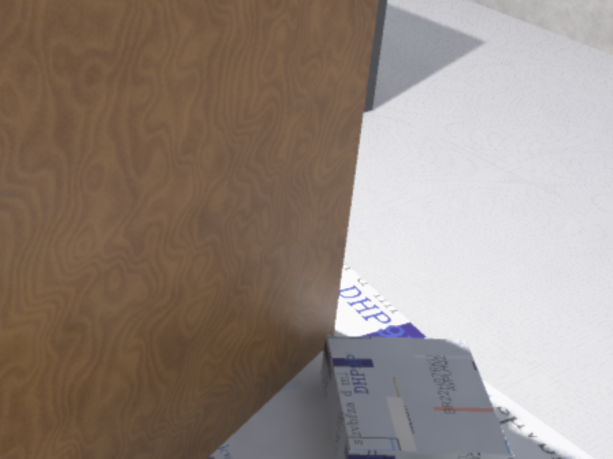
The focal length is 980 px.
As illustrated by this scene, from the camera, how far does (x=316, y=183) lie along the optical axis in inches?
18.88

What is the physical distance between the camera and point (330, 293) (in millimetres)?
542

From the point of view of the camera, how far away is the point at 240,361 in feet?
1.55

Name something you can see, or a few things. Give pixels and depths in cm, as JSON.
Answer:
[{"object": "box", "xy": [413, 411], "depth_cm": 48.2}]

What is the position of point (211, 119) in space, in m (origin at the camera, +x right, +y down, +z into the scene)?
(-0.037, -0.043, 0.376)

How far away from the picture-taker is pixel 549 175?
9.504ft

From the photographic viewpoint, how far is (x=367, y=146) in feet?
9.72

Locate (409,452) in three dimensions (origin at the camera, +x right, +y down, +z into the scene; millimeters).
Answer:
(47, 102, 458)

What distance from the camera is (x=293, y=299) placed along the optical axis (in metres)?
0.50

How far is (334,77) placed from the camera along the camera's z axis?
458mm

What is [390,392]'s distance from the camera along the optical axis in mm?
493
